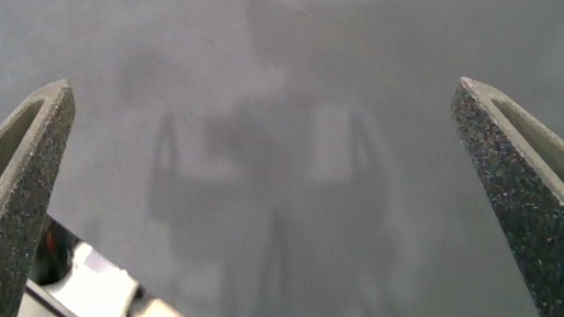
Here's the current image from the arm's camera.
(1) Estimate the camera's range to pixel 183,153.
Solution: 10.9in.
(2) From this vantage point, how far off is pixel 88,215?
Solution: 11.1in.
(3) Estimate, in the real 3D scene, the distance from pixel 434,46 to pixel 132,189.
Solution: 7.3in.
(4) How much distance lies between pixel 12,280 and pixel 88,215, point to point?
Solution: 8.2in.
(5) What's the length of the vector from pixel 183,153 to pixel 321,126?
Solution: 3.1in.
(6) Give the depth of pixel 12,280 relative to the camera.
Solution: 3.3in.
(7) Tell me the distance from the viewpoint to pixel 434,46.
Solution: 10.7in.
